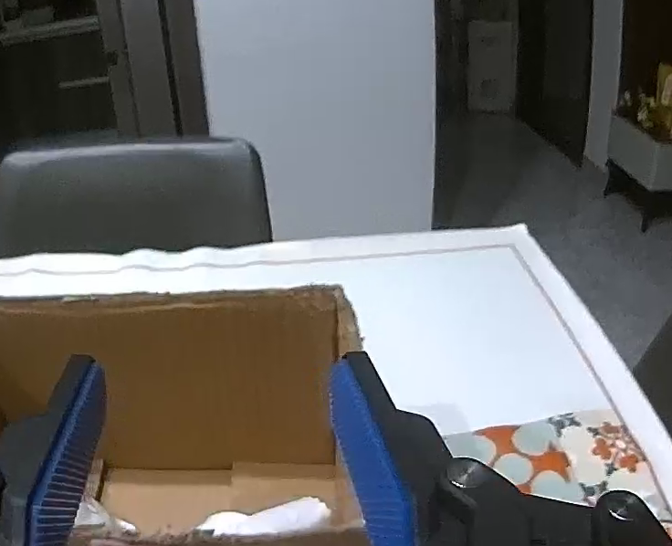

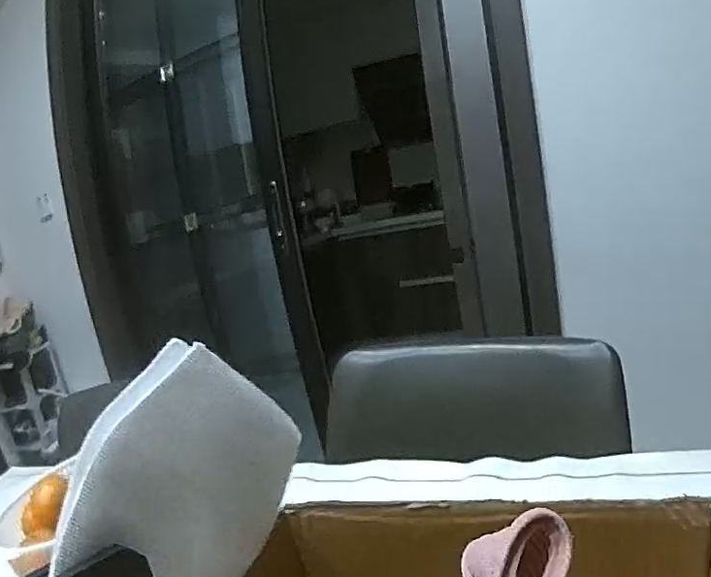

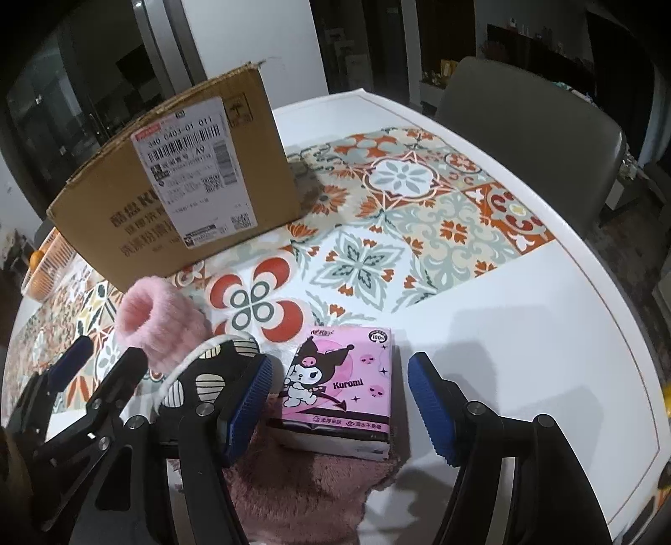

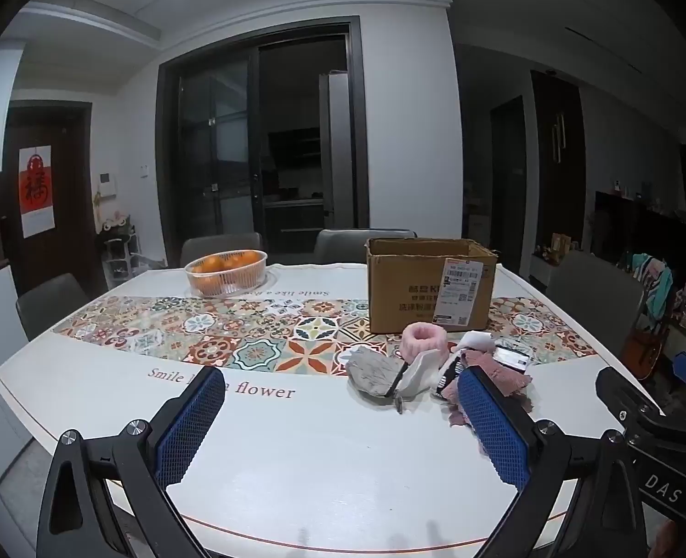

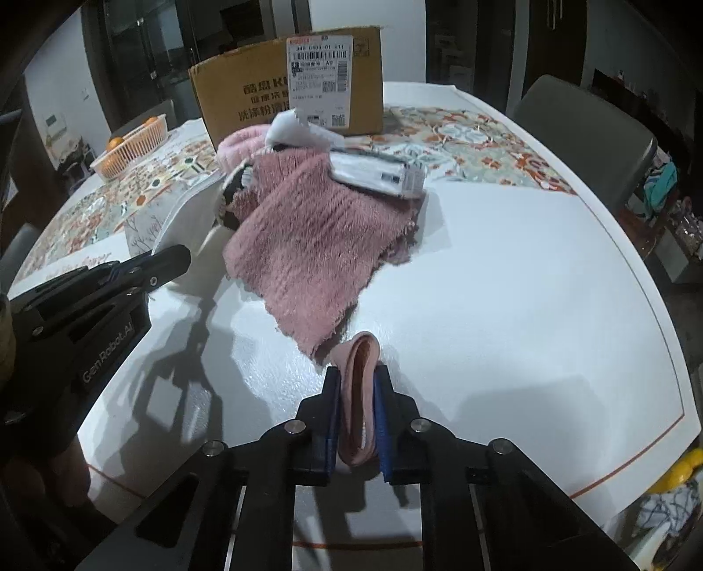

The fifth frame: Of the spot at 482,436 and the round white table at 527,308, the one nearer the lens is the spot at 482,436.
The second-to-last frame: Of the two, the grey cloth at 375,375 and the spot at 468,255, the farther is the spot at 468,255.
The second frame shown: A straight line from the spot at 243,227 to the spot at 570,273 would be 0.97 metres long.
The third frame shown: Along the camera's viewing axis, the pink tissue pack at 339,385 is 0.11 metres out.
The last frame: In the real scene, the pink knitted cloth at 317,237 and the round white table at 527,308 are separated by 0.14 metres, point to point.
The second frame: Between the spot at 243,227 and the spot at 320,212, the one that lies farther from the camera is the spot at 320,212.
